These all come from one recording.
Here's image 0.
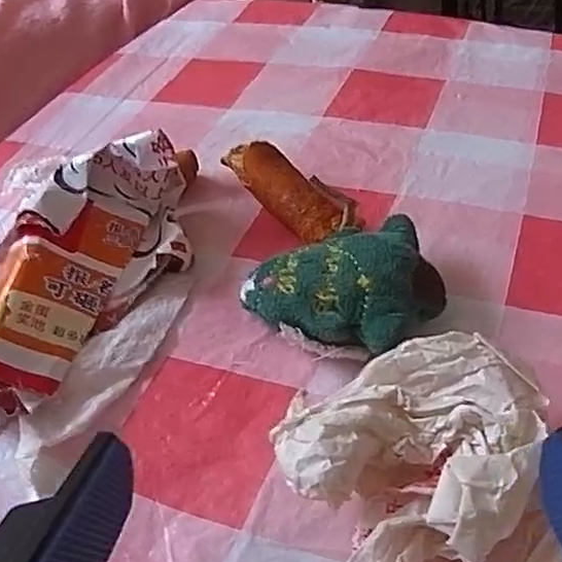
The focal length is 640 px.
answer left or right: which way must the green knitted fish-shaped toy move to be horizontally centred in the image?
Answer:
Left.
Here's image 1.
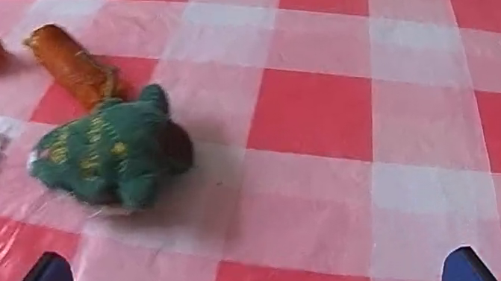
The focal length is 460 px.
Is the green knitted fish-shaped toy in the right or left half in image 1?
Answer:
Left.
